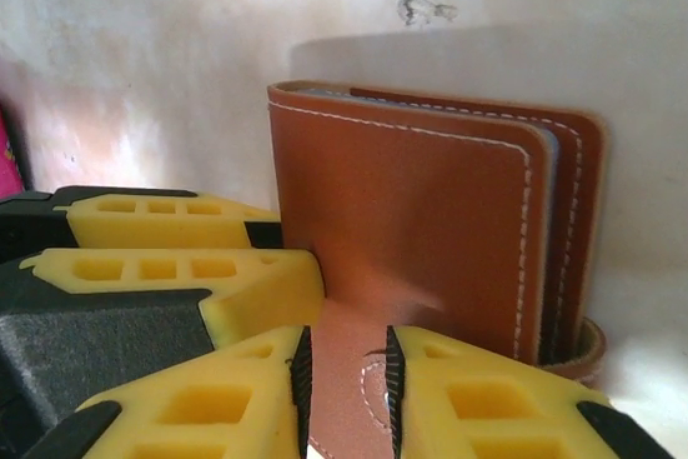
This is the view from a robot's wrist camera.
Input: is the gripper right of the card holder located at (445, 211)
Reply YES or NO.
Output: NO
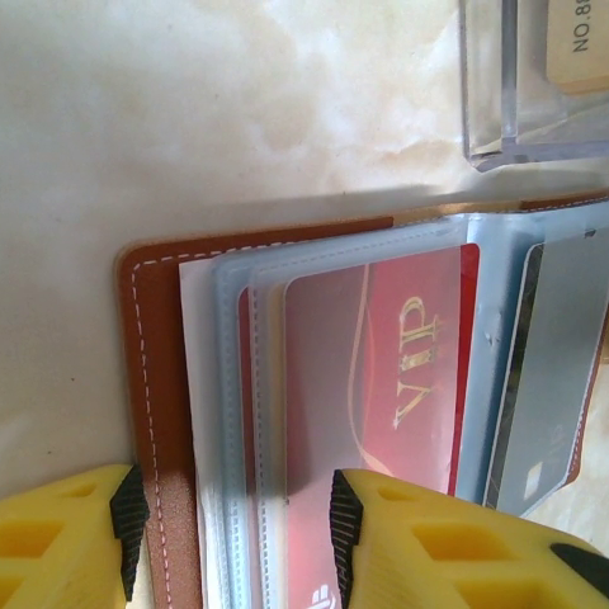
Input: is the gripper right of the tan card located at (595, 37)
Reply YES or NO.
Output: NO
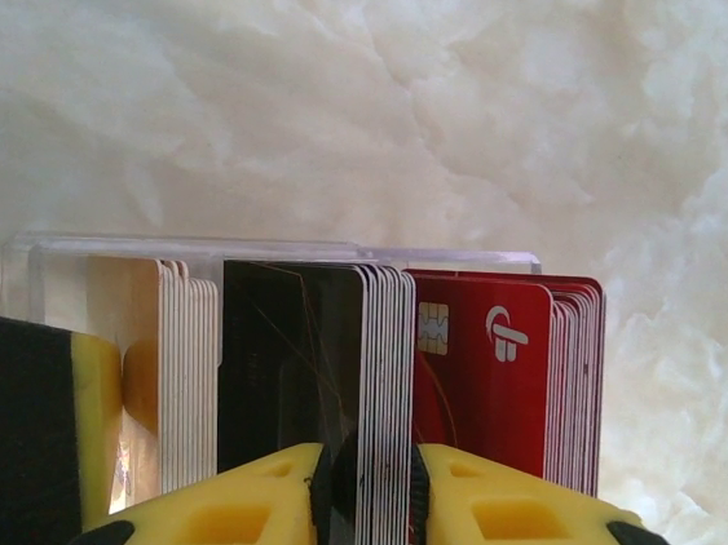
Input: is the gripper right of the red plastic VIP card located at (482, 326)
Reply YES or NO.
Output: NO
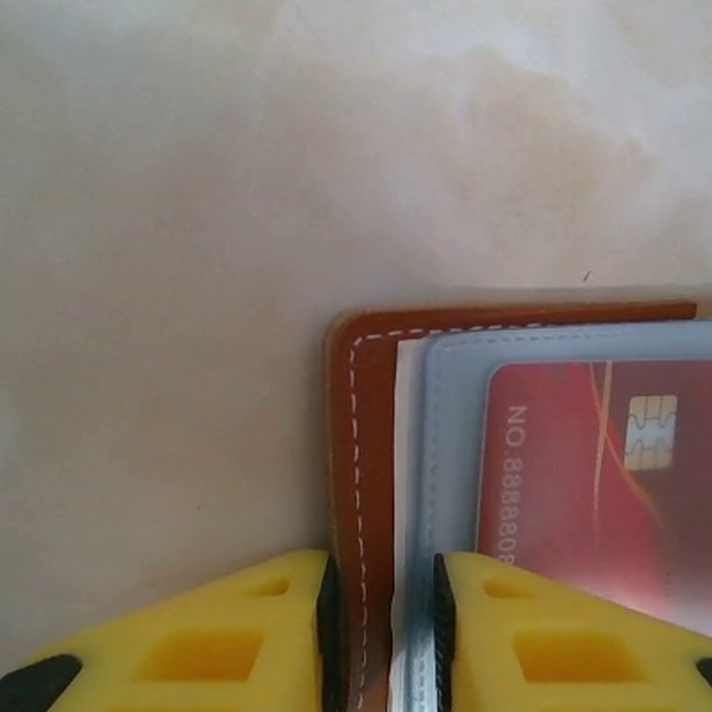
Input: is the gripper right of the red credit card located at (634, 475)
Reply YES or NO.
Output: NO
